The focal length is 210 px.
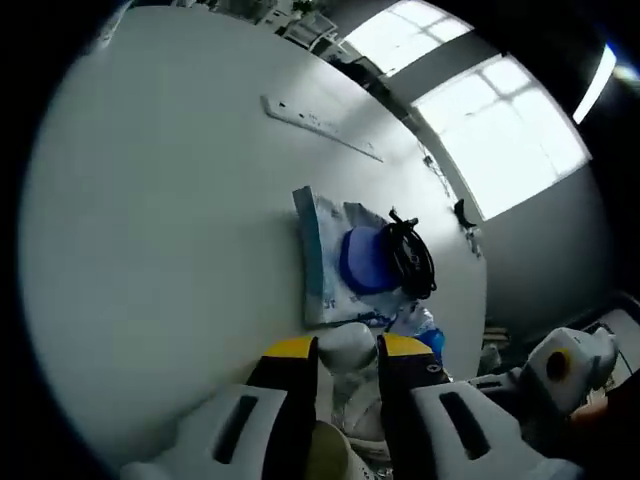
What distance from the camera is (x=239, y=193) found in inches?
5.77

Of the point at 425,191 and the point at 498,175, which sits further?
the point at 498,175

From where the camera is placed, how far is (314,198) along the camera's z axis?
6.09 inches

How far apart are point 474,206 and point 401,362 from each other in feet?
7.867

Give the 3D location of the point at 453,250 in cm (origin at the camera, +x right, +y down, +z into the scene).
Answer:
(35.4, 1.4, 60.2)

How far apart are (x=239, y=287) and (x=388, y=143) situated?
0.577 meters

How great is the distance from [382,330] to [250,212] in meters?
0.164

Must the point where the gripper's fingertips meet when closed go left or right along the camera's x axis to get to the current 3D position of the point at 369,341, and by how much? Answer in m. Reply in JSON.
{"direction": "right", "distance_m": 0.018}

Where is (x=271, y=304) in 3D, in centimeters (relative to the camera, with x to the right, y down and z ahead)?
(-4.6, 3.9, 13.3)

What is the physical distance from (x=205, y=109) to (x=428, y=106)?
284.2 cm

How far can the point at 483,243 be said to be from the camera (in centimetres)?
192.7

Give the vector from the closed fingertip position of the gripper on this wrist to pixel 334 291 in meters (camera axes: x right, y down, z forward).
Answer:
(-0.003, -0.015, 0.040)

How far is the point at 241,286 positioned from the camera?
0.122 metres

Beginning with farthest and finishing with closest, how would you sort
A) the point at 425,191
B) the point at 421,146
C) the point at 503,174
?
the point at 503,174
the point at 421,146
the point at 425,191

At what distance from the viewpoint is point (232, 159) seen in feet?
0.496

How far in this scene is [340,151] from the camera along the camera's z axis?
0.299 meters

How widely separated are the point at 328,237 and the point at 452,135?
2600 mm

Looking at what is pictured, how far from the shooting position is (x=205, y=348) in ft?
0.293

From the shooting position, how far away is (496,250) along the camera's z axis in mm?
1835

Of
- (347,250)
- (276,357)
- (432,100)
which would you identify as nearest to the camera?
(276,357)

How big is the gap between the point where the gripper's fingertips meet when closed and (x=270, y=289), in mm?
52

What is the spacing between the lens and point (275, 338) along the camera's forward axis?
0.124 m

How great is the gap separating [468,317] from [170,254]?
2.013 ft

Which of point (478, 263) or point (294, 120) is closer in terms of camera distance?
point (294, 120)

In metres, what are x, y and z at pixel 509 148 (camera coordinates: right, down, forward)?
(1.865, -1.082, 1.598)

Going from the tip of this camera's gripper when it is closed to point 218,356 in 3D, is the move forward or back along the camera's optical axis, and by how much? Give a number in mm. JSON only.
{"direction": "back", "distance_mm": 32}

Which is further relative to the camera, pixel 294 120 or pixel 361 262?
pixel 294 120
